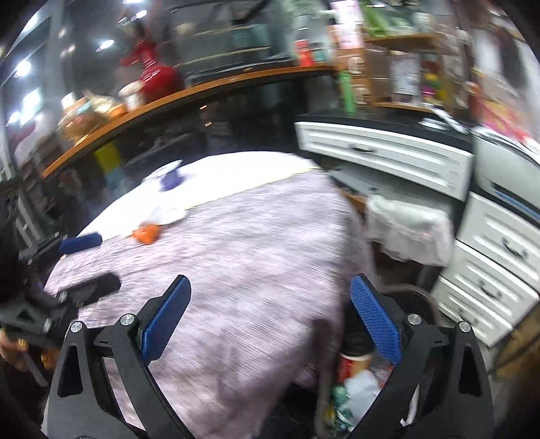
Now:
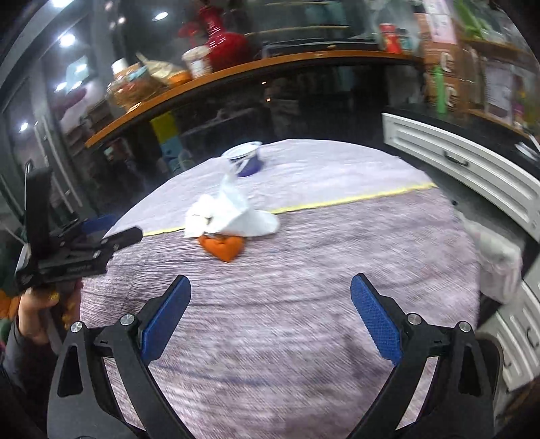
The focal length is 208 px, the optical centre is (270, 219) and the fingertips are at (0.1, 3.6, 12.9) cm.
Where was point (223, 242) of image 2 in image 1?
[145, 230]
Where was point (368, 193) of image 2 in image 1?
[257, 184]
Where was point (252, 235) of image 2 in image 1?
[165, 223]
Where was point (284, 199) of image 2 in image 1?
[193, 199]
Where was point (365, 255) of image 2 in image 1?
[241, 222]
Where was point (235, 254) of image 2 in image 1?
[153, 238]
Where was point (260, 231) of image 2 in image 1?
[171, 220]
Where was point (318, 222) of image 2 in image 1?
[213, 209]
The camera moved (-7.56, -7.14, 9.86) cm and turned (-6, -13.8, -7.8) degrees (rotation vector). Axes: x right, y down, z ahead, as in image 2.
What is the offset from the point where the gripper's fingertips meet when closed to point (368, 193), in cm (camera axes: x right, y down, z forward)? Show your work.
In image 1: (257, 184)
Lens distortion: too large to triangulate
Estimated depth: about 30.8 cm
Right of the camera: about 15.8 cm
Down from the camera: about -4.1 cm
Offset = (right, down, depth) - fingertips = (15.8, -4.1, 30.8) - (0.1, 3.6, 12.9) = (15.7, -7.7, 17.9) cm
Between the fingers? no
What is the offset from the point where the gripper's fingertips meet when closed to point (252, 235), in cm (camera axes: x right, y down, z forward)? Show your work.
In image 1: (165, 223)
Lens distortion: small
With the camera's turn undone = (165, 223) rotated by (6, 13.8, 7.8) degrees = (223, 192)
Disparity in y = 192 - 235 = -43 px
Pixels from centre = 192 - 219 = -27 px
Depth = (focal length * move down - pixels from centre * move ahead) / disparity = (208 * (-7.14) - (-27) * 9.86) / (-43) = (-1485.12 - (-266.22)) / (-43) = -1218.9 / (-43) = 28.3 cm
Right of the camera = (x - centre x) * depth / focal length = (252 - 270) * 28.3 / 208 = -2.4 cm
Down from the camera = (y - centre y) * depth / focal length = (235 - 219) * 28.3 / 208 = 2.2 cm
Offset = (right, down, depth) - fingertips = (-2.4, 2.2, 28.3) - (0.1, 3.6, 12.9) = (-2.5, -1.4, 15.4) cm
Between the fingers? no
